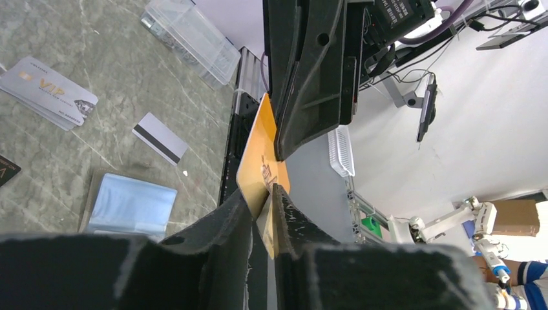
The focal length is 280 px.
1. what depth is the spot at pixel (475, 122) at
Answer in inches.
53 inches
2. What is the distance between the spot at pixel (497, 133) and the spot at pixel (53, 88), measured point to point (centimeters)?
179 centimeters
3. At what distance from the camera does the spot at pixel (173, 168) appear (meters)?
0.45 meters
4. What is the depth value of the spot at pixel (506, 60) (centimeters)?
102 centimeters
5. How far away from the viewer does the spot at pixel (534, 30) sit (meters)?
0.70 meters
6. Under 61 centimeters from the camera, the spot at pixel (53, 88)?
yes
